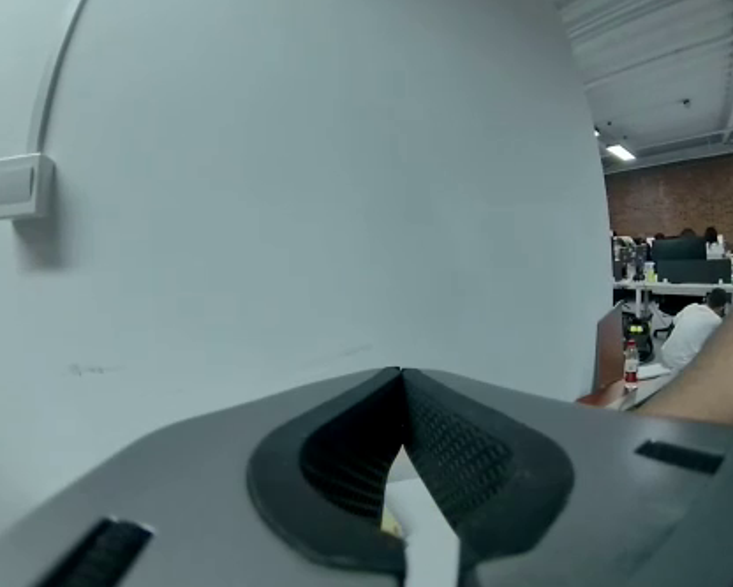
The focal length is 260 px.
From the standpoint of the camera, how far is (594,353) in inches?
41.22

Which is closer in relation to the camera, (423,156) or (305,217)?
(305,217)

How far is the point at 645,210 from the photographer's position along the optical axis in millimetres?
3494

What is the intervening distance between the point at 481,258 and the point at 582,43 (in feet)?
7.42

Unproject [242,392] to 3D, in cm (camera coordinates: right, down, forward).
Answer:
(-19.5, 15.9, 41.0)

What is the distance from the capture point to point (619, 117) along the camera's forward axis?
6.814 feet

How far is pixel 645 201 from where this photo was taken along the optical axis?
3449mm

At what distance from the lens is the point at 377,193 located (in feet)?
1.54

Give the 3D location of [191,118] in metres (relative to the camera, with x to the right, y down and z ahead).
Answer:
(-0.279, -0.251, 0.321)

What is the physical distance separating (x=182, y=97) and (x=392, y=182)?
39.2 cm

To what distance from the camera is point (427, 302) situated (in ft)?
1.78

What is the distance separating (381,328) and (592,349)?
119.0cm

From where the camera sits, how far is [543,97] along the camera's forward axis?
0.71 m

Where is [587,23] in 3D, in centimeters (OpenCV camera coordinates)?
(150.1, -180.6, 85.7)

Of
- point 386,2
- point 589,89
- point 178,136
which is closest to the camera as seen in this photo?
point 178,136

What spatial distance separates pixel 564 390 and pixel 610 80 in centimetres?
285.3

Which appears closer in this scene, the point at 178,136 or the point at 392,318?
the point at 178,136

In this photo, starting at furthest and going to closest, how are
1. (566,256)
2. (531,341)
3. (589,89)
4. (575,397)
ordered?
1. (589,89)
2. (575,397)
3. (566,256)
4. (531,341)

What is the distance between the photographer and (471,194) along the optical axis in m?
0.57

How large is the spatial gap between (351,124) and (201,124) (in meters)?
0.26

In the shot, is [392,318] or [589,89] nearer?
[392,318]

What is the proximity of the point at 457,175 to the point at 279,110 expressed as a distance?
40.3 centimetres

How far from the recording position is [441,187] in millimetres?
531
